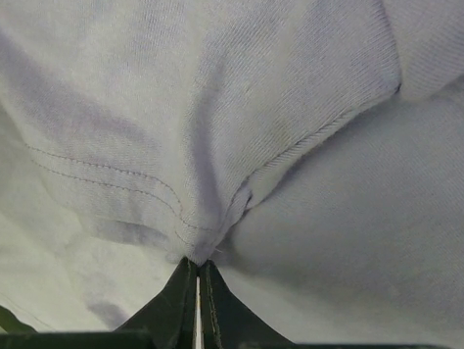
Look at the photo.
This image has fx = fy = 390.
(1) am i left of the cloth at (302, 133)
(yes/no)
Solution: Yes.
